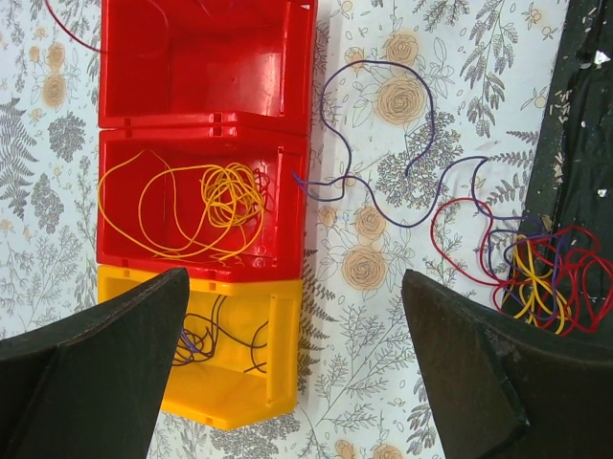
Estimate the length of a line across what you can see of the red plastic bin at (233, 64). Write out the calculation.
Actual size ≈ 18.2 cm
Opposite edges: (102, 60), (311, 67)
Size in the image = √((311 − 102)² + (67 − 60)²) = 209 px
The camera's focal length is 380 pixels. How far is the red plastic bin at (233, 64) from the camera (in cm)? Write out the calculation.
Depth = focal length × actual size / size in the image = 380 × 18.2 / 209 = 33.1 cm
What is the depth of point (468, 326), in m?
0.093
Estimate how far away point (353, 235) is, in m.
0.335
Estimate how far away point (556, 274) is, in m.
0.285
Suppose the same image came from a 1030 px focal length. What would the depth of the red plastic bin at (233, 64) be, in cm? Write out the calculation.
Depth = focal length × actual size / size in the image = 1030 × 18.2 / 209 = 89.7 cm
